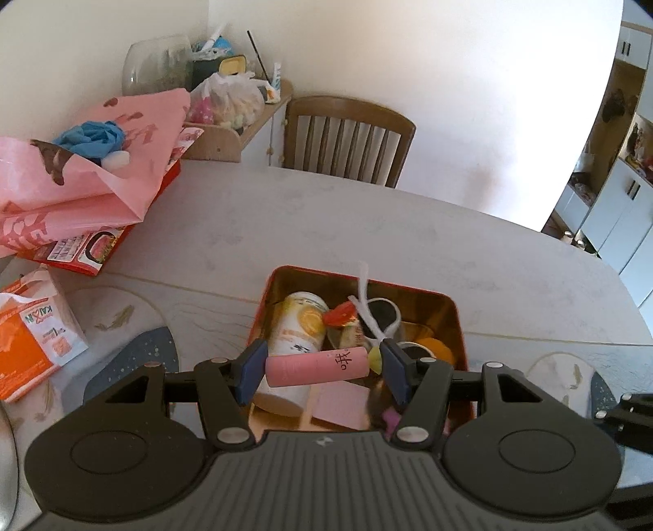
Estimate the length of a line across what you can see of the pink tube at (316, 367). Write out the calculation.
Real size ≈ 1.5 cm
Edges: (315, 352), (318, 383)
Size in pixels = sqrt((318 - 315)^2 + (383 - 352)^2) = 31 px
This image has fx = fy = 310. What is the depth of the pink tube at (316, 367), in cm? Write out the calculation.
Distance from the camera = focal length * real size / size in pixels = 310 * 1.5 / 31 = 15.0 cm
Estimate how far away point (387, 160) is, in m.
1.053
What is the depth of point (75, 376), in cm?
21.7
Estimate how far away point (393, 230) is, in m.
0.457
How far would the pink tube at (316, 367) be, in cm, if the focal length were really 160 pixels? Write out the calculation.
Distance from the camera = focal length * real size / size in pixels = 160 * 1.5 / 31 = 7.7 cm
